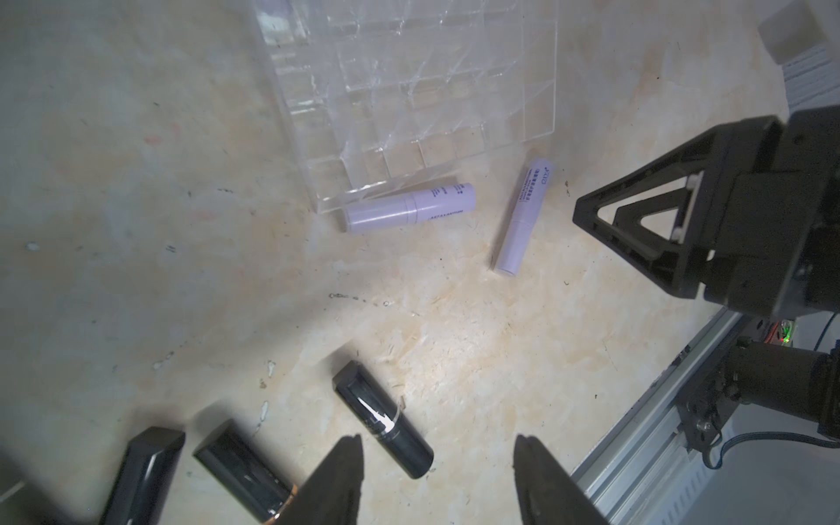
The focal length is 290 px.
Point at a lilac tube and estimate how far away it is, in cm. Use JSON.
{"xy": [529, 203], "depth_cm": 20.0}
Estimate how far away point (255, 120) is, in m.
0.145
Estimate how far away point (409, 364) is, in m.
0.184
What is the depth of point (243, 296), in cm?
14.7
